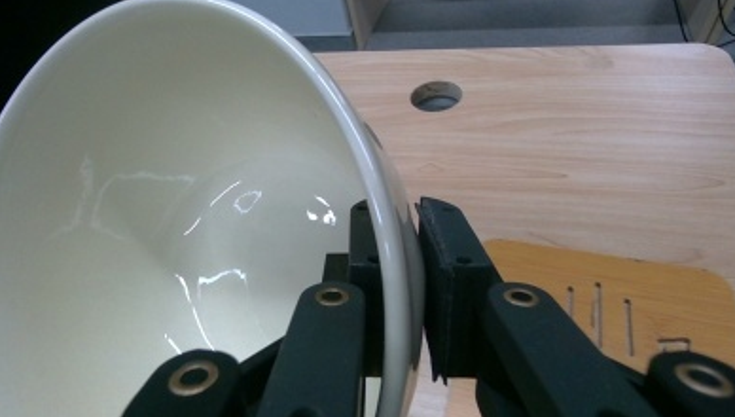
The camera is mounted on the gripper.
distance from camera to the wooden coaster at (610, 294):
9.4 in.
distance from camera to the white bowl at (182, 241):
6.5 in.
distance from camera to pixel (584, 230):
10.7 in.
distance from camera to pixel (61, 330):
5.6 in.
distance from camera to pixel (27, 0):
48.9 in.
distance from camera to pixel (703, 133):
12.1 in.
